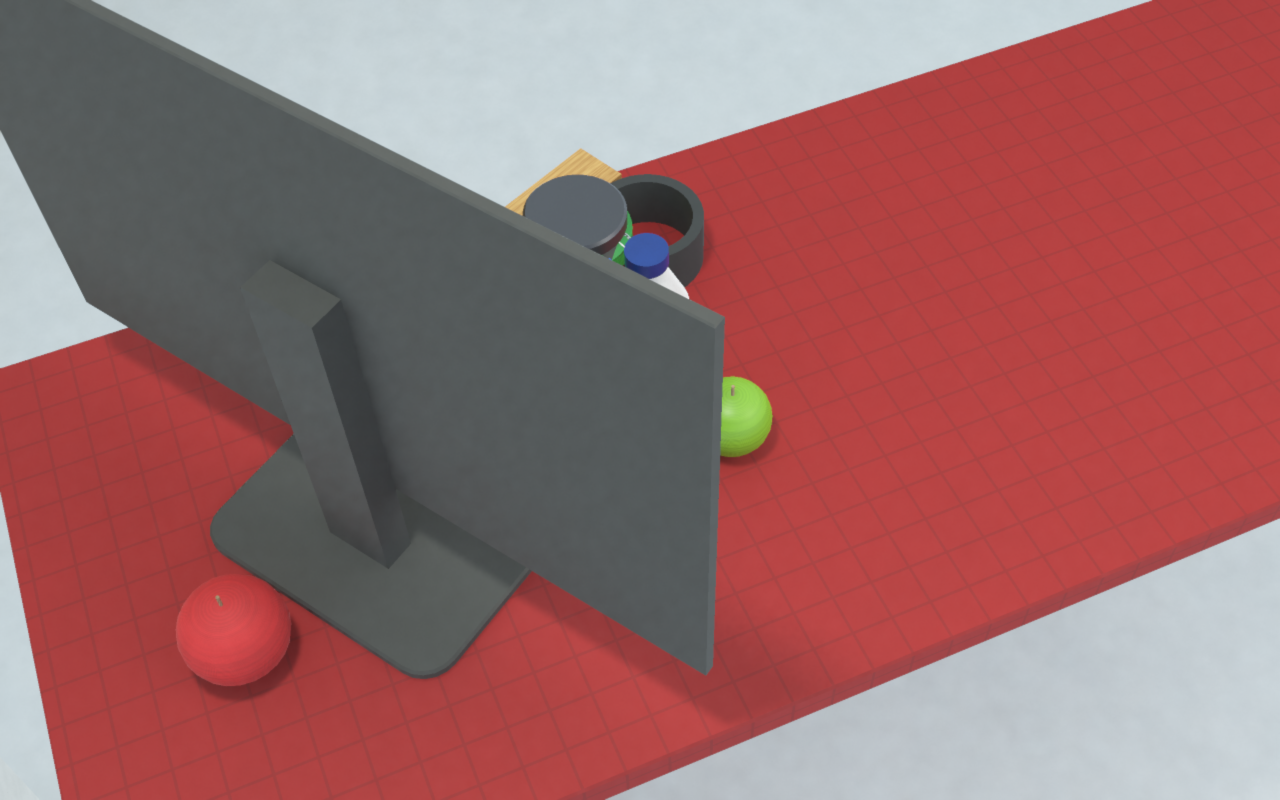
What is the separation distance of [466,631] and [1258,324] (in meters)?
0.665

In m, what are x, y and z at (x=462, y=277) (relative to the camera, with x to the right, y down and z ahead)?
(-0.089, -0.062, 0.749)

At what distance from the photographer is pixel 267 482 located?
3.606 ft

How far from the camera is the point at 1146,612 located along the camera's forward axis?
6.070 feet

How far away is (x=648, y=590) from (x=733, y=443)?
222mm

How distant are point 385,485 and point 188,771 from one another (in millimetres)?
226

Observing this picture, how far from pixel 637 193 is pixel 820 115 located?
0.210 m

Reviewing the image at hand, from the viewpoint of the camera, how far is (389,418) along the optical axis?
36.68 inches

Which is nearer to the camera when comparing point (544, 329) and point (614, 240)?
point (544, 329)

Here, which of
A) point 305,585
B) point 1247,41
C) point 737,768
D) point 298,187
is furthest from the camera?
point 737,768

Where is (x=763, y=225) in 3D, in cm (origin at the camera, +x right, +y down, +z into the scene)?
(10.4, -14.7, 125.4)

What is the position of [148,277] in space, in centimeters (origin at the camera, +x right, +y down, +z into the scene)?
(-33.2, -8.3, 100.5)

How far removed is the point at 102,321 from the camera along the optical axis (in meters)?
2.171

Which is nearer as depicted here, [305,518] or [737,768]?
[305,518]

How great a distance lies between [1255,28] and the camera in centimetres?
138.6

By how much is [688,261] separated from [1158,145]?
441mm

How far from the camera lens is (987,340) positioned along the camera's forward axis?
117.5 cm

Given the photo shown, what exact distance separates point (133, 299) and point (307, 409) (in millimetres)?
211

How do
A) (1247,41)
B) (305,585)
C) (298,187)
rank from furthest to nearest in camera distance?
(1247,41) → (305,585) → (298,187)

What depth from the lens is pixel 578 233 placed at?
106.7cm

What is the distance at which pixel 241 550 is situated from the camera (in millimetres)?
1065

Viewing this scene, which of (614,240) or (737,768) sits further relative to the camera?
(737,768)

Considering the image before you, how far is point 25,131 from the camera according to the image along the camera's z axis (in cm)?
95.2
